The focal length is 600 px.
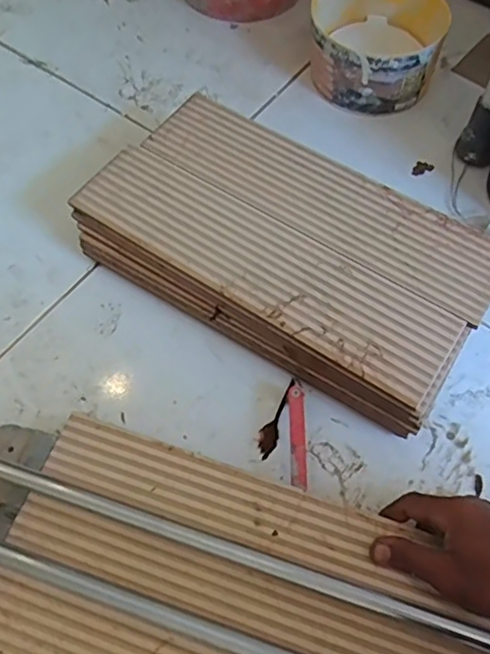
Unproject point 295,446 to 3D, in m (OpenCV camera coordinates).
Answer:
(0.046, 0.109, 0.546)

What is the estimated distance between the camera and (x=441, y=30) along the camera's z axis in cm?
76.2

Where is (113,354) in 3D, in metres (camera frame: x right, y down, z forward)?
(-0.135, 0.028, 0.628)

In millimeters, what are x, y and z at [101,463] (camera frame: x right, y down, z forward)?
(-126, 120, 541)

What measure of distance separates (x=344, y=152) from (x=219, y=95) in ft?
0.631

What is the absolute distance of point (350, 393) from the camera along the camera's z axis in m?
0.558

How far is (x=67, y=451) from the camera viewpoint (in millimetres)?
547

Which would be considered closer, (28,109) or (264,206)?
(264,206)

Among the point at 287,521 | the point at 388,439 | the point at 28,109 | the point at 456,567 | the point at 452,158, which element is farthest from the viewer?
the point at 28,109

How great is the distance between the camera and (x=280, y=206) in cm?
60.4

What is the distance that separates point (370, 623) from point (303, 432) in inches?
6.45

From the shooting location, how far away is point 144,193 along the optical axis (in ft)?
2.027

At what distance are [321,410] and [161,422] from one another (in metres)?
0.158

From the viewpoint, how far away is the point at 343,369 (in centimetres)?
52.3

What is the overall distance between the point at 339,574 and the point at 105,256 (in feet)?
1.282

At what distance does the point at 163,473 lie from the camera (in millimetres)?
536

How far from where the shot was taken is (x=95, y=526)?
52.0cm

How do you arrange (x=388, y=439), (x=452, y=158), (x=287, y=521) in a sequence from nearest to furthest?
(x=287, y=521)
(x=388, y=439)
(x=452, y=158)

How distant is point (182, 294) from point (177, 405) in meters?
0.111

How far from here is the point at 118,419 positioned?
23.43 inches

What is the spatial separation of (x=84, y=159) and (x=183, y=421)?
1.228 feet

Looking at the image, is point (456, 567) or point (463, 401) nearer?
point (456, 567)

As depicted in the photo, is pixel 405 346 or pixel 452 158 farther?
pixel 452 158
